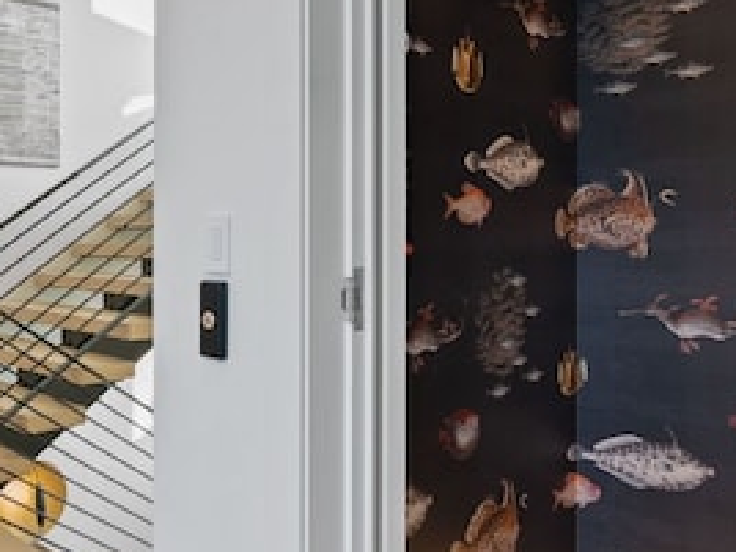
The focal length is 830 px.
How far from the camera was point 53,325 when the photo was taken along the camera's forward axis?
157 inches

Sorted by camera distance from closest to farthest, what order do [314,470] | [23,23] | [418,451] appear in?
[314,470], [418,451], [23,23]

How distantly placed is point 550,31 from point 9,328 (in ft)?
10.5

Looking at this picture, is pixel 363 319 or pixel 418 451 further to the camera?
pixel 418 451

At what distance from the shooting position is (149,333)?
368cm

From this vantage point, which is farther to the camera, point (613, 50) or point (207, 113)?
point (613, 50)

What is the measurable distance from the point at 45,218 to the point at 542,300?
3.11m

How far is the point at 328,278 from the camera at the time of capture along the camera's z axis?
1506mm

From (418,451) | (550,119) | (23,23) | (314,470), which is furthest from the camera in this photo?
(23,23)

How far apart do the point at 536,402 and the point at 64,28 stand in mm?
3848

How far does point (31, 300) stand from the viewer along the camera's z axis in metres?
4.20

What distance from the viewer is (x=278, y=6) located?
149 centimetres

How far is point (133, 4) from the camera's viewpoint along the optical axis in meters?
5.37

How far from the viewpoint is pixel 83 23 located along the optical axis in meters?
5.02

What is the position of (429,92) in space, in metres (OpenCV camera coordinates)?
(0.13, -0.44, 2.05)

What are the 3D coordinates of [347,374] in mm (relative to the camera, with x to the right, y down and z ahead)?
(-47, 178, 1535)

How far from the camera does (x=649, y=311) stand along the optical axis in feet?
8.56

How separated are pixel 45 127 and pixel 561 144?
3356 millimetres

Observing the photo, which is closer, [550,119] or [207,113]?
[207,113]

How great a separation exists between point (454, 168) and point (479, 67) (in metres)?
0.29

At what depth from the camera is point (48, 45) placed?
4.75 m

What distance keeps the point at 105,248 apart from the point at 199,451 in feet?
10.9

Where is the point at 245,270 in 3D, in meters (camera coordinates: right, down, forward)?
(-0.24, -0.01, 1.56)
